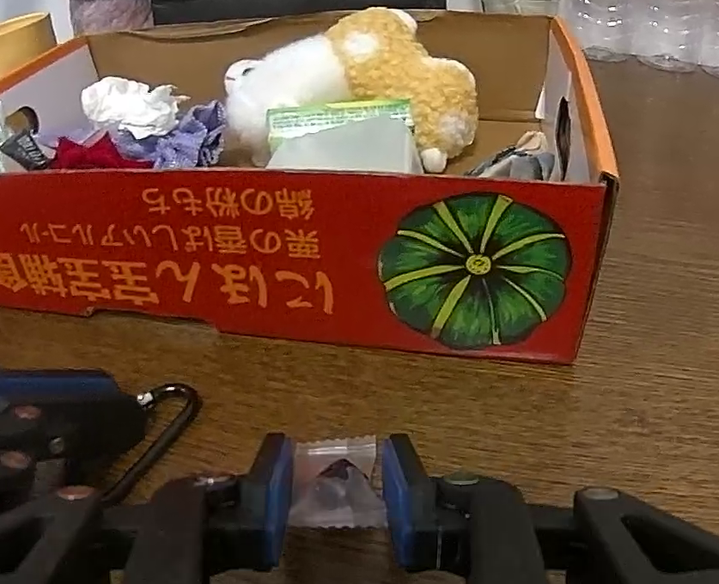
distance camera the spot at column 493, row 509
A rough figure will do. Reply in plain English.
The spot at column 493, row 509 appears at a camera distance of 9 centimeters.

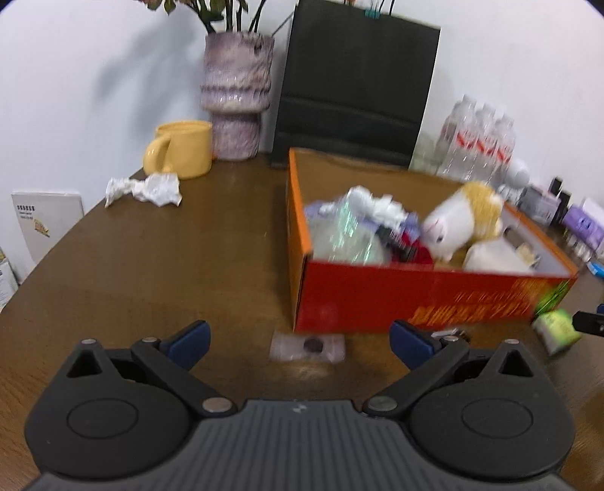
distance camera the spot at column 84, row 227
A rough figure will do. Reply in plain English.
The spot at column 84, row 227 appears at a camera distance of 27 centimeters.

